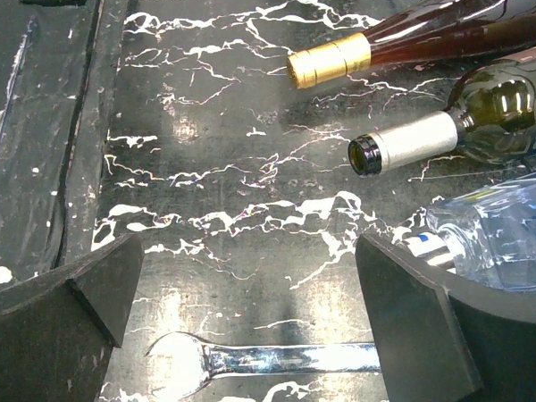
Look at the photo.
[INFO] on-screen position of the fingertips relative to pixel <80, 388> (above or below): Above.
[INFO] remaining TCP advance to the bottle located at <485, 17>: 21.3 cm.
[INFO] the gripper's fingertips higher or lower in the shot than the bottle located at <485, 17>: Lower.
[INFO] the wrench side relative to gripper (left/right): Left.
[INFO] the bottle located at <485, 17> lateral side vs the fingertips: Right.
